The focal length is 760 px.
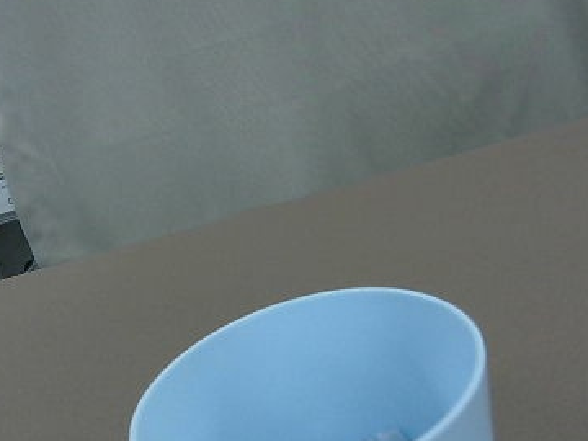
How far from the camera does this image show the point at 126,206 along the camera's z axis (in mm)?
1104

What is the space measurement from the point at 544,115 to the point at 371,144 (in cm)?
24.7

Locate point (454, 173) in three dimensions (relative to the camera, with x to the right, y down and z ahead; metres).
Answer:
(0.105, -0.030, 0.502)

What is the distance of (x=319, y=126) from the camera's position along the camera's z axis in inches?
42.79

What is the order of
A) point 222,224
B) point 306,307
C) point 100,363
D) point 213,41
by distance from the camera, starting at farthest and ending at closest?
point 213,41
point 222,224
point 100,363
point 306,307

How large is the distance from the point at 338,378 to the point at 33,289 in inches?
14.91

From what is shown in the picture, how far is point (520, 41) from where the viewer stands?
3.498 ft

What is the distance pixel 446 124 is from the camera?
1097 mm

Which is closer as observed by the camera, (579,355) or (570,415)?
(570,415)

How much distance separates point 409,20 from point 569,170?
25.70 inches

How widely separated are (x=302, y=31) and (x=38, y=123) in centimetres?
39.3

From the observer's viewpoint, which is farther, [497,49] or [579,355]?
[497,49]

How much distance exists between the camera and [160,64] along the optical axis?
105.4cm

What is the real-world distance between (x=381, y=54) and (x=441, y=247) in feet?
2.328

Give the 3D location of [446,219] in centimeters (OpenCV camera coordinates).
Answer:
(8.7, 0.0, 43.7)

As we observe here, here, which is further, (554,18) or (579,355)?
(554,18)

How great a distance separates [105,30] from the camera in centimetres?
103.8

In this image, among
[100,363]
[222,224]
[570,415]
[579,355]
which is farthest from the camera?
[222,224]

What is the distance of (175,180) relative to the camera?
1.096 m

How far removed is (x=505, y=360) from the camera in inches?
11.49

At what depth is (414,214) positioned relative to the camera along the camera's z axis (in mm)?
458

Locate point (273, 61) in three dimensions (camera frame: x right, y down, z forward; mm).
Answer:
(-29, -220, 1058)

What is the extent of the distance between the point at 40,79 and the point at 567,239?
2.817ft
